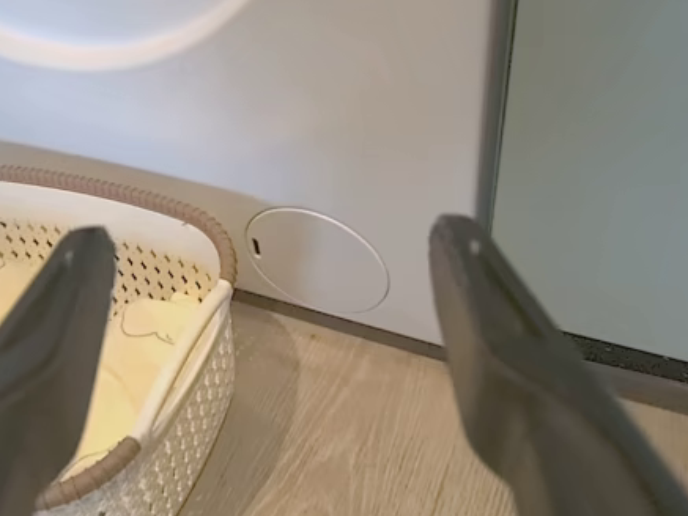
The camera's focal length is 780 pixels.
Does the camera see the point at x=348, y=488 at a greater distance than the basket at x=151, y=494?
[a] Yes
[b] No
[a]
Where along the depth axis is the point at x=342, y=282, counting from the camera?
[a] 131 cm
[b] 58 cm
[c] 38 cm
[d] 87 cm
[b]
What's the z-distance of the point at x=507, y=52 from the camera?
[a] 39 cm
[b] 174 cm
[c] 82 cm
[a]
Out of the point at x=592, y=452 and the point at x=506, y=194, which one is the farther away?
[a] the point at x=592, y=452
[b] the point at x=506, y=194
[b]
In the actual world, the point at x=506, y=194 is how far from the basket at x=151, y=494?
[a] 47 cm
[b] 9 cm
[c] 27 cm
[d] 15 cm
[c]
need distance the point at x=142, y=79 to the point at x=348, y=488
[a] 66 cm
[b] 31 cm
[b]
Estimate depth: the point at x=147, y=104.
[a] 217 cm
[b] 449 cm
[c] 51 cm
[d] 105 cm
[c]
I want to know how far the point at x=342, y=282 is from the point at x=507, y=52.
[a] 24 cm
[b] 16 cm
[a]
